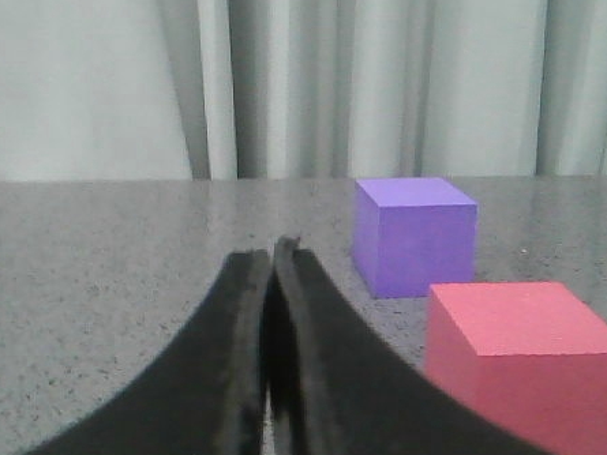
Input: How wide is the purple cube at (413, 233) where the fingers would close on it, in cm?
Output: 8.1
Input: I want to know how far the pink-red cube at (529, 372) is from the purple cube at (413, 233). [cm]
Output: 16.4
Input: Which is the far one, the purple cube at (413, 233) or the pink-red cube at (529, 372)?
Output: purple cube
